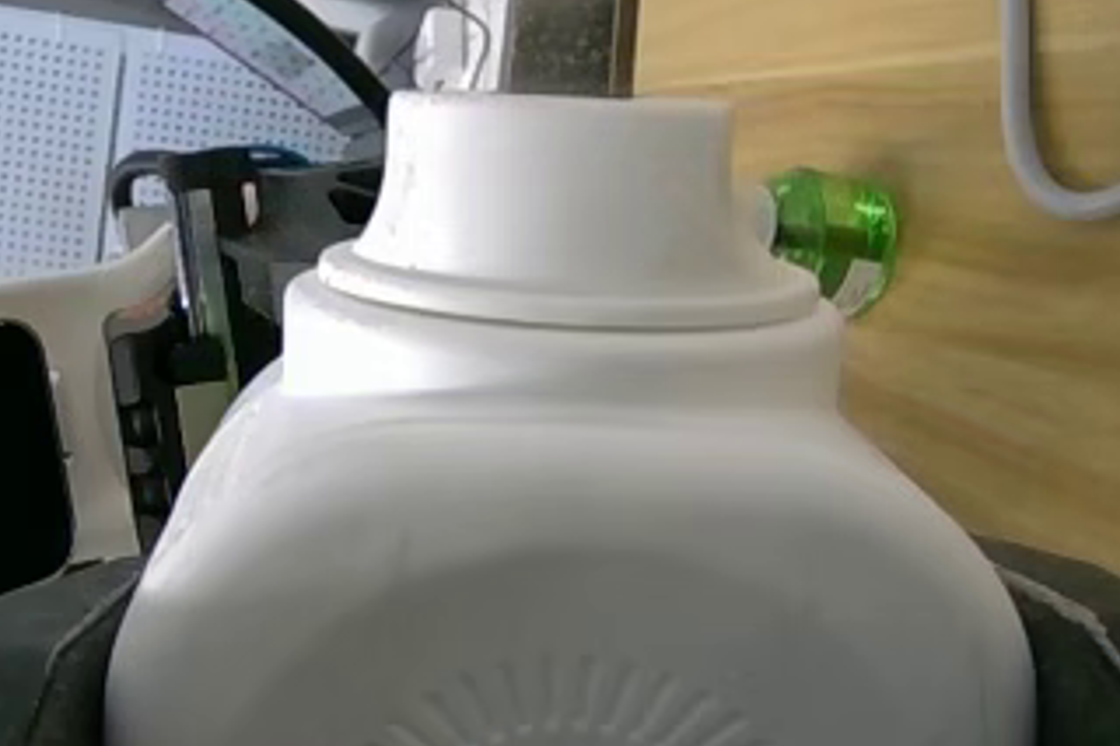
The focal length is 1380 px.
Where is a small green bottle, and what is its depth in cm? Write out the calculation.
Pixel: (834, 225)
Edges: (779, 231), (895, 257)
Apparent span = sqrt((895 - 779)^2 + (257 - 231)^2) = 119 px
Physical span: about 3.5 cm
Depth = focal length * physical span / apparent span = 1380 * 3.5 / 119 = 40.6 cm
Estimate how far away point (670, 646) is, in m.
0.077
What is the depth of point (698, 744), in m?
0.079
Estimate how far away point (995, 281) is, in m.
0.362
